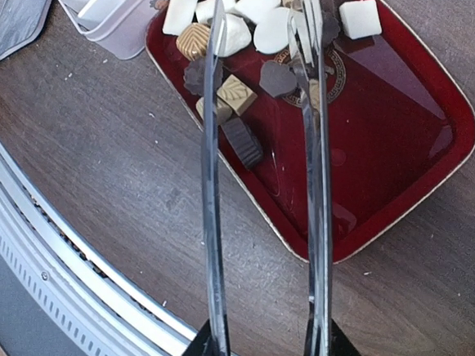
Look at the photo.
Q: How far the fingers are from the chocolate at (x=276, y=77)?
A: Something like 15.2 centimeters.
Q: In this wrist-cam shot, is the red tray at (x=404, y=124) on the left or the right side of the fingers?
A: Looks like right.
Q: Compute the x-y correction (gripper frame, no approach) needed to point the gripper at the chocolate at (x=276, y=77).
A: Go 0.5 centimeters to the right and 7.9 centimeters up.
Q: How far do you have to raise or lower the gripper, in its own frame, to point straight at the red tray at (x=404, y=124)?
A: The up/down move of the end effector in its own frame that lines it up with the red tray at (x=404, y=124) is 5.2 centimeters up.
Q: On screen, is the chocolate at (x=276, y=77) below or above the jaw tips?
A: The chocolate at (x=276, y=77) appears above the jaw tips in the picture.
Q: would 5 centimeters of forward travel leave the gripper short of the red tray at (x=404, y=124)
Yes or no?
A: Yes
